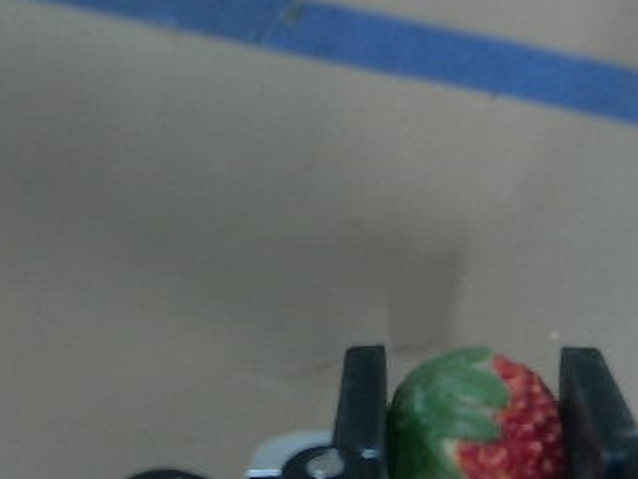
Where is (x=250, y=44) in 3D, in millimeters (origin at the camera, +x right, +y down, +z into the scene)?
(-12, -34, 149)

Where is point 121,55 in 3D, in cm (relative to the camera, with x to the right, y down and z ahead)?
(-3.4, -3.2, 15.1)

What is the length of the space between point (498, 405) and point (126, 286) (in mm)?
75

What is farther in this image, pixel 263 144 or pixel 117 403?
pixel 117 403

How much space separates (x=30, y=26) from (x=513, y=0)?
0.272ft

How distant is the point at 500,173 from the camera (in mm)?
157

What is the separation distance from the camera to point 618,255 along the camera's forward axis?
164 mm

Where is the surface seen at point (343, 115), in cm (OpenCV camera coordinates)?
(0.4, -2.2, 15.4)

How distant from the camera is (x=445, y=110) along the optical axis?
153mm

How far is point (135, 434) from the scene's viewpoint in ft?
0.60

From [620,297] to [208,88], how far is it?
0.09 meters

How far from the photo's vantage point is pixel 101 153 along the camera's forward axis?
159 mm

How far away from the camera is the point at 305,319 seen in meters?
0.17

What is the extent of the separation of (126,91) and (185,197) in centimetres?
2.2

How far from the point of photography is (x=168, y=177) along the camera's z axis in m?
0.16

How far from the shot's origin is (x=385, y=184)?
6.27 inches

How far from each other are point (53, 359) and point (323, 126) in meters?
0.07

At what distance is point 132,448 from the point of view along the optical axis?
0.607 feet

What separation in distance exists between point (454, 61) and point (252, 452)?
9.3 cm

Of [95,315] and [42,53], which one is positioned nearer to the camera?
[42,53]

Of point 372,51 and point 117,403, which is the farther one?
point 117,403
